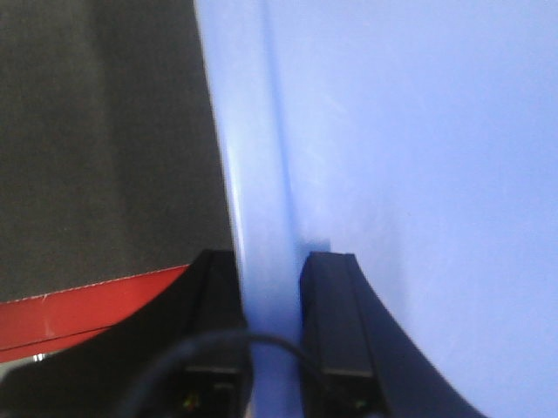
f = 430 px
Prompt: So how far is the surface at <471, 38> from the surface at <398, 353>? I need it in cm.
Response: The distance is about 12.5 centimetres.

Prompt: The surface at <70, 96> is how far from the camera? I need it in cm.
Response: Estimated at 28.7 centimetres.

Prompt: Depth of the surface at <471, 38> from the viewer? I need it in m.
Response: The depth is 0.154 metres.

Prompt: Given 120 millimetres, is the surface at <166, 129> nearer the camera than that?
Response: No

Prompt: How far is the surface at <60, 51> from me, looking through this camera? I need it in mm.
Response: Somewhere near 289 millimetres.

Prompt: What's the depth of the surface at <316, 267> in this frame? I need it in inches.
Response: Its depth is about 4.1 inches.

